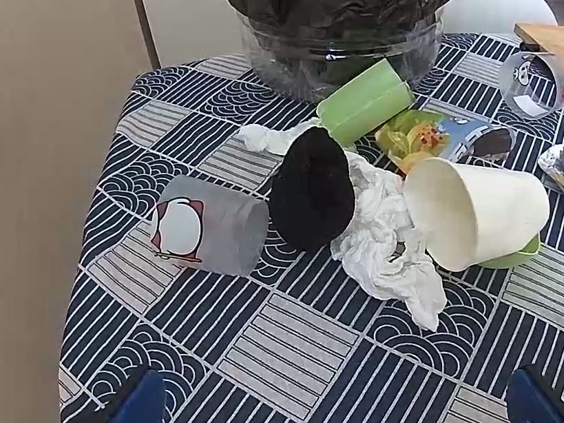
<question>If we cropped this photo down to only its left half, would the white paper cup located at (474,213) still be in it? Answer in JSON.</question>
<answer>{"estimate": "no"}</answer>
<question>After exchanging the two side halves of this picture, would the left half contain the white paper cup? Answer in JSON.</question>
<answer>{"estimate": "yes"}</answer>
